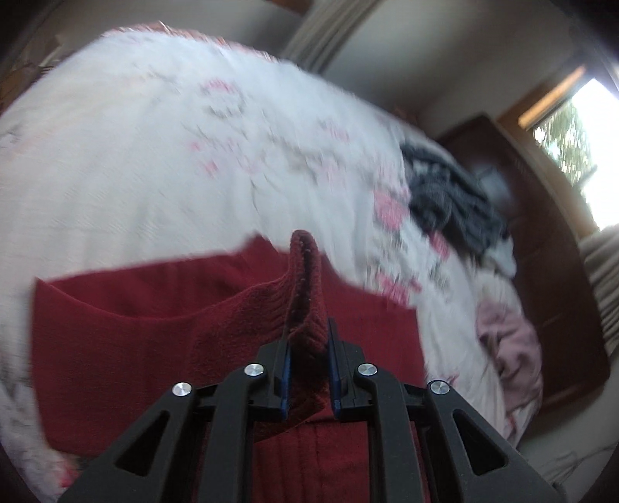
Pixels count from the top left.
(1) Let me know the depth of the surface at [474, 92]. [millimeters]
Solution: 1113mm
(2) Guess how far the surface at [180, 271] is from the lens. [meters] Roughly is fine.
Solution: 0.24m
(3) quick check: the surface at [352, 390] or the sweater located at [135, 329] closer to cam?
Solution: The surface at [352, 390]
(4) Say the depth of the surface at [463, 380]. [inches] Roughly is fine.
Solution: 16in
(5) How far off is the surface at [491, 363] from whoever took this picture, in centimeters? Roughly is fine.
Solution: 53cm
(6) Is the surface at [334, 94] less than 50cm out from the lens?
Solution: No
